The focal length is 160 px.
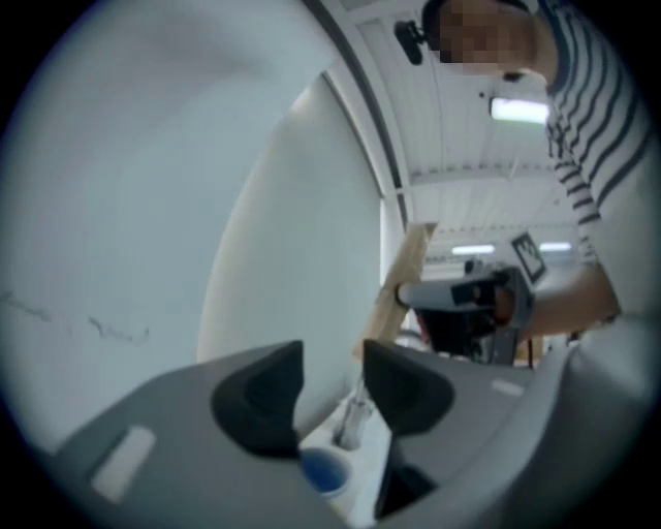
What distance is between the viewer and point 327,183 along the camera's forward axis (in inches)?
25.44

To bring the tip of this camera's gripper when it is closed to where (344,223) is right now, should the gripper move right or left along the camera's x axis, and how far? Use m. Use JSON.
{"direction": "right", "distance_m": 0.058}

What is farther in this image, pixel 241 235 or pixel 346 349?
pixel 346 349

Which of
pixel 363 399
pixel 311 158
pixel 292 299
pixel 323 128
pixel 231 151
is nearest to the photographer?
pixel 231 151

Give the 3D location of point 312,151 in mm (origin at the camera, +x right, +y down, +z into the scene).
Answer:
(-76, -462, 540)

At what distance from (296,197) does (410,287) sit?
16.89 inches

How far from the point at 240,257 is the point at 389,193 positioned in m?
1.914

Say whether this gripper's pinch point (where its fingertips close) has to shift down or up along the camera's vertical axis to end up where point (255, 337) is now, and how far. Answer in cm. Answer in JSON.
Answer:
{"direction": "down", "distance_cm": 10.0}

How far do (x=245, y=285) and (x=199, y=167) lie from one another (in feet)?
0.799

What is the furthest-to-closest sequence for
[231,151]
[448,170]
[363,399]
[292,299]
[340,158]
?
1. [448,170]
2. [340,158]
3. [292,299]
4. [363,399]
5. [231,151]

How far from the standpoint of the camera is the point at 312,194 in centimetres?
53.3

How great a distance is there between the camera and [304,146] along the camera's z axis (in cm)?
49.2

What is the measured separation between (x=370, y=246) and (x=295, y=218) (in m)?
0.860

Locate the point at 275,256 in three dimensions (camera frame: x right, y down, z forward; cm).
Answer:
(-13.9, -2.4, 37.2)

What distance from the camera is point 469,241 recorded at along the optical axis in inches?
99.54

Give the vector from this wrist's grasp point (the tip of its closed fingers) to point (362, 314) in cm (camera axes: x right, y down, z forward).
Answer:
(18.5, 25.3, 84.0)

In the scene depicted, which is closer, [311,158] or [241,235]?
[241,235]

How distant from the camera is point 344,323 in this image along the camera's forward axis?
0.713m

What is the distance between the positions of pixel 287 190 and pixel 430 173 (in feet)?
6.890

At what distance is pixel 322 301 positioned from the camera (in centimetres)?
55.6

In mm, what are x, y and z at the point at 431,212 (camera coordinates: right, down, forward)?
(1712, -930, 2334)

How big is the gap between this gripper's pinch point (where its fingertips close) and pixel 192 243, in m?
0.139

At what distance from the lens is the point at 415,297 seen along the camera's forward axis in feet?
0.469

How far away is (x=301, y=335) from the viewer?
432 mm

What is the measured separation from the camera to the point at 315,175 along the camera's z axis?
555 millimetres

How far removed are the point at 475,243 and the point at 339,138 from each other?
341.5cm

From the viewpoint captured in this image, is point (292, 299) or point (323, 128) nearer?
point (292, 299)
